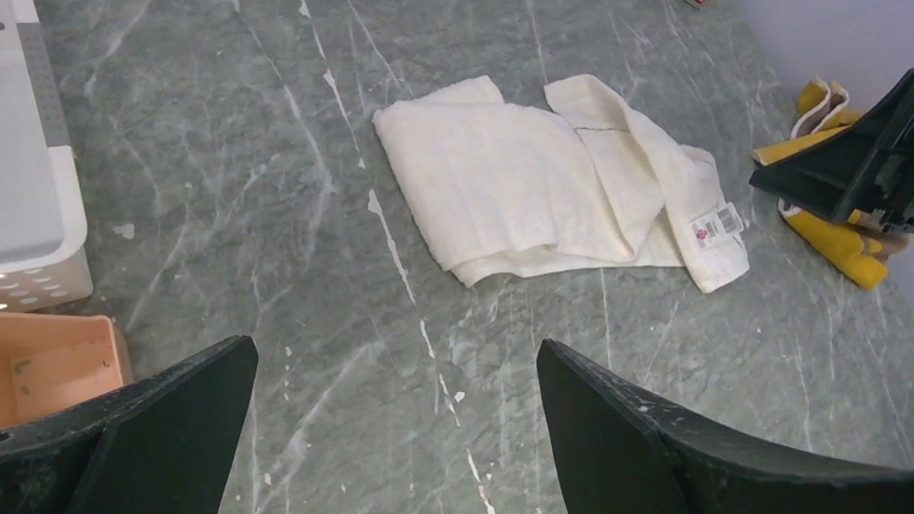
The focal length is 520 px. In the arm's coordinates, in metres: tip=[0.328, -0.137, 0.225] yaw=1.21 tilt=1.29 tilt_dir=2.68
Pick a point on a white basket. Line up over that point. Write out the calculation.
White basket: at (0, 218)
Where the gripper would land: (303, 430)
Offset right in the image ≈ -0.201 m
Offset up in the image ≈ 0.119 m
Image right, in the arm's axes = (cos(yaw), sin(yaw)) = (cos(1.21), sin(1.21)) = (0.353, 0.936)
Image up, in the arm's axes = (-sin(yaw), cos(yaw)) = (-0.936, 0.353)
Move = offset right * image right + offset up * image up = -0.201 * (0.353, 0.936) + 0.119 * (-0.936, 0.353) = (-0.182, -0.146) m
New position = tip + move = (0.328, -0.137) + (-0.182, -0.146) = (0.146, -0.283) m
Length of the move = sqrt((-0.182)^2 + (-0.146)^2) = 0.233 m
Lined up to begin with (within 0.02 m)? 0.233 >= 0.02, so no
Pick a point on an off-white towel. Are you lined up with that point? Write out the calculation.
Off-white towel: at (545, 194)
Where the gripper would land: (303, 430)
Offset right in the image ≈ 0.183 m
Offset up in the image ≈ 0.203 m
Image right, in the arm's axes = (cos(yaw), sin(yaw)) = (cos(1.21), sin(1.21)) = (0.353, 0.936)
Image up, in the arm's axes = (-sin(yaw), cos(yaw)) = (-0.936, 0.353)
Move = offset right * image right + offset up * image up = 0.183 * (0.353, 0.936) + 0.203 * (-0.936, 0.353) = (-0.125, 0.243) m
New position = tip + move = (0.328, -0.137) + (-0.125, 0.243) = (0.203, 0.106) m
Length of the move = sqrt((-0.125)^2 + 0.243^2) = 0.273 m
Lined up (within 0.02 m)? 0.273 >= 0.02, so no
